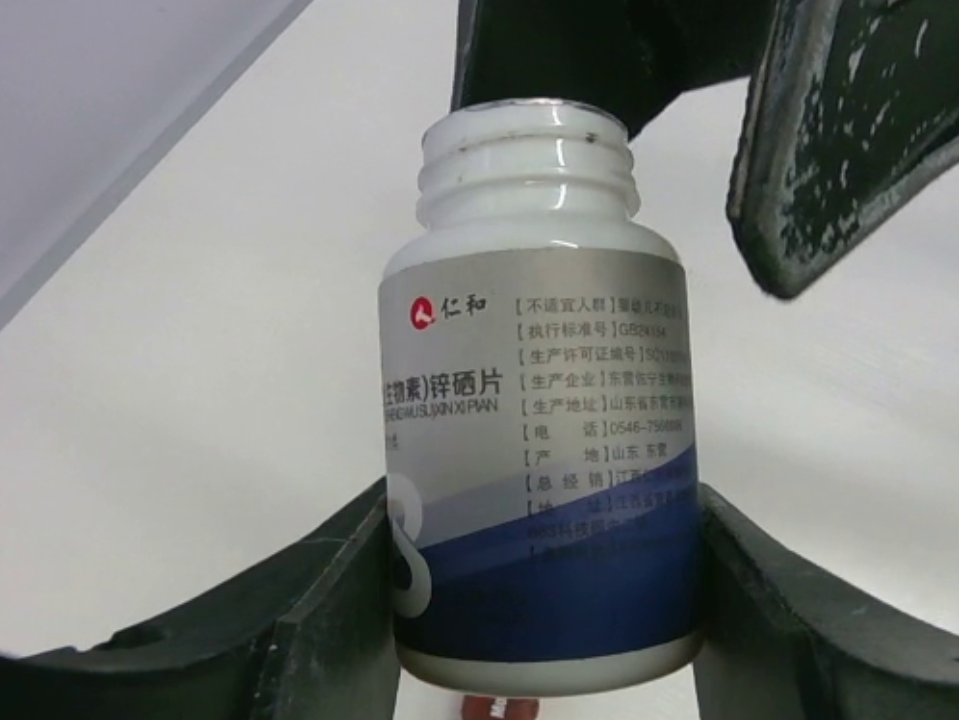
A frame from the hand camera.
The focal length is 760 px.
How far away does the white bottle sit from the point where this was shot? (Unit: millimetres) 101 millimeters
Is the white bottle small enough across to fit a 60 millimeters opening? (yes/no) yes
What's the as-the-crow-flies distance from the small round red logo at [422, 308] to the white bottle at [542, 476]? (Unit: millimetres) 29 millimeters
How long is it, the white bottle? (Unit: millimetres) 83 millimeters
